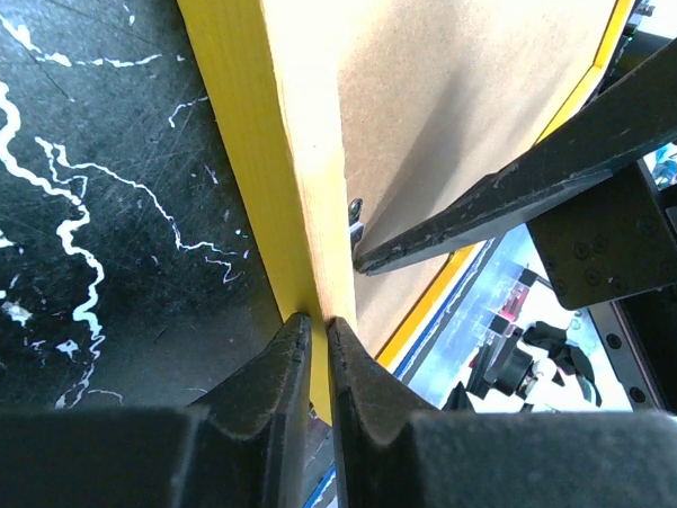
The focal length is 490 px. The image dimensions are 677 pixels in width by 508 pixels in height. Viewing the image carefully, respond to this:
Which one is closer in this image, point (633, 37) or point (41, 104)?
point (41, 104)

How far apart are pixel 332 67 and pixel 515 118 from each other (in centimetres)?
20.4

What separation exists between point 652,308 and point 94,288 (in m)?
0.180

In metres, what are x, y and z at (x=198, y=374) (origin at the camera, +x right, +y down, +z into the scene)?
(-0.039, 0.034, 0.134)

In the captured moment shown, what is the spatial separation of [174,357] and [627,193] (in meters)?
0.145

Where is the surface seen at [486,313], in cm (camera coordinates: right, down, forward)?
(21.1, 8.6, 70.0)

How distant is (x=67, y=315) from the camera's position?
87 millimetres

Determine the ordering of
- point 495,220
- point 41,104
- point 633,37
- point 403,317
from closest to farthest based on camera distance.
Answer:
point 41,104 → point 495,220 → point 403,317 → point 633,37

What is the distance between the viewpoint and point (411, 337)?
25.4 centimetres

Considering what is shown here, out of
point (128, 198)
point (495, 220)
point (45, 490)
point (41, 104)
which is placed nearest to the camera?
point (45, 490)

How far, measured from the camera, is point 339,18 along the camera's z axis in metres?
0.101

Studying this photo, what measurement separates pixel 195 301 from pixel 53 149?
0.054 meters

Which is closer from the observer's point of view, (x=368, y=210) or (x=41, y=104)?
(x=41, y=104)

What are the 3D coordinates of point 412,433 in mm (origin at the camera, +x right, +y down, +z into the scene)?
(5, 13, 36)

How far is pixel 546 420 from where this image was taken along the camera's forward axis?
0.033 m

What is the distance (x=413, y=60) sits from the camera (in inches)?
5.30

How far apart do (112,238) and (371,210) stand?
88mm

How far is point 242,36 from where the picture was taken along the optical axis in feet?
0.247

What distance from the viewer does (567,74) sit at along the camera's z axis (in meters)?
0.325

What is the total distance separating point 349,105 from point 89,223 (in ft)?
0.216

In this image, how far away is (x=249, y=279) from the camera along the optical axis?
0.439ft

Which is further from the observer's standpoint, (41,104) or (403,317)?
(403,317)

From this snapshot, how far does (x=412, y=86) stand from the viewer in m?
0.141
